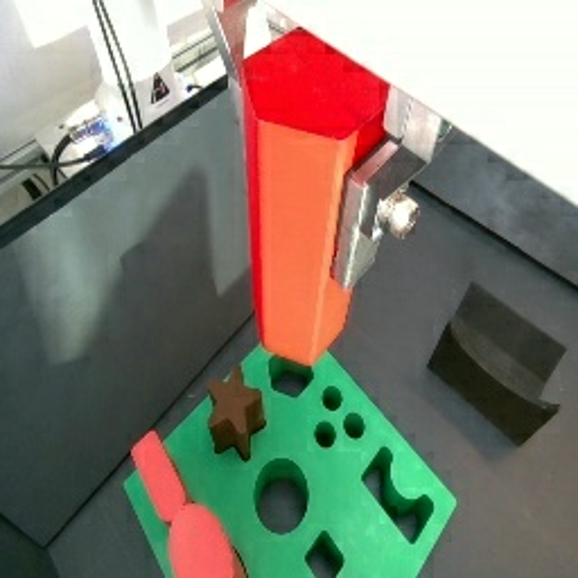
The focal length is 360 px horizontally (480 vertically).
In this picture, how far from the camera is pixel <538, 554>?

approximately 36 centimeters

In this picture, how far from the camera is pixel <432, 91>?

approximately 8 centimeters

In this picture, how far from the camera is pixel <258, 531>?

approximately 32 centimeters

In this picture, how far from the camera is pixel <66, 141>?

approximately 60 centimeters

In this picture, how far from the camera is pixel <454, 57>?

approximately 7 centimeters

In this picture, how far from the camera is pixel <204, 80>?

approximately 89 centimeters

